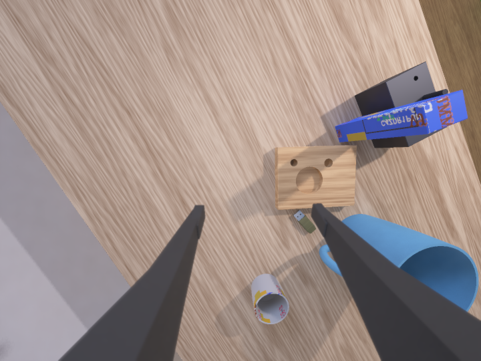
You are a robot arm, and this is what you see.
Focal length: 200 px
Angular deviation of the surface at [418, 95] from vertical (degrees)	90
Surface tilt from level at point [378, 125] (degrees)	90
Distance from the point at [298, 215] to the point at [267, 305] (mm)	141
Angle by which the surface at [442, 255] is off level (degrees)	89
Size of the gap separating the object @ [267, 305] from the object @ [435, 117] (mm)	218
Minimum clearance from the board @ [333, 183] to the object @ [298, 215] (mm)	5
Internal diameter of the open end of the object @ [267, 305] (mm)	43
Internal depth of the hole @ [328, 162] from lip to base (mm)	10
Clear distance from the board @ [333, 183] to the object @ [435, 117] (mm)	5
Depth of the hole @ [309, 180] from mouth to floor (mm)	9
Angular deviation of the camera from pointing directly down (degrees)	9
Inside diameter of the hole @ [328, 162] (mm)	12
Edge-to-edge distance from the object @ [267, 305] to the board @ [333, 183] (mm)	103
